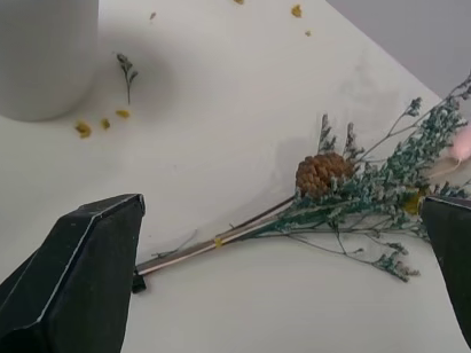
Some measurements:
5 cm: is the pine cone at (319, 170) wider than that?
Nope
the depth at the pine cone at (319, 170) (cm)?
28.1 cm
Give me the longest visible dimension of the pine cone at (319, 170). Use cm.
3.5 cm
